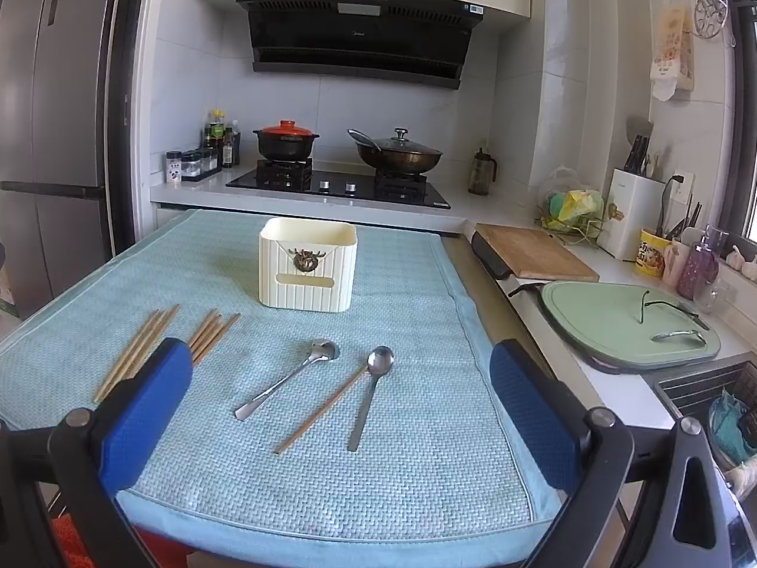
**Question:** Tell me how wide the cream utensil holder is.
(a) 23.5 cm (b) 15.6 cm
**Answer:** b

**Question:** Need to know the nearer one: the single chopstick or the wooden board @ (x=534, y=252).
(a) the single chopstick (b) the wooden board
**Answer:** a

**Question:** What's the depth to the green board @ (x=628, y=326)?
(a) 45.0 cm (b) 79.0 cm (c) 25.7 cm
**Answer:** a

**Question:** Please report the distance between the lens and the cream utensil holder.
(a) 58.4 cm (b) 29.8 cm (c) 114.2 cm
**Answer:** a

